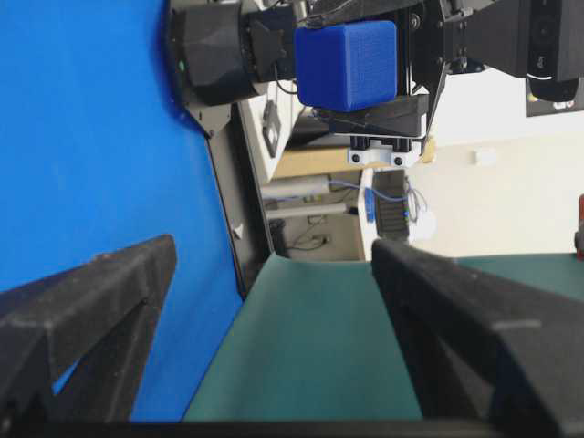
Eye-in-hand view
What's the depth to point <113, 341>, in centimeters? 13.0 centimeters
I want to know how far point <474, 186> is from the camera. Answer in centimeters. 335.2 centimeters
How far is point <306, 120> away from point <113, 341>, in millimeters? 2890 millimeters
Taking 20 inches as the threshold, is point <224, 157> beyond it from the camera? Yes
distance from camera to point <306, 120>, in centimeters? 296.2 centimeters
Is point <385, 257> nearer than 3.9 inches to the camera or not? No
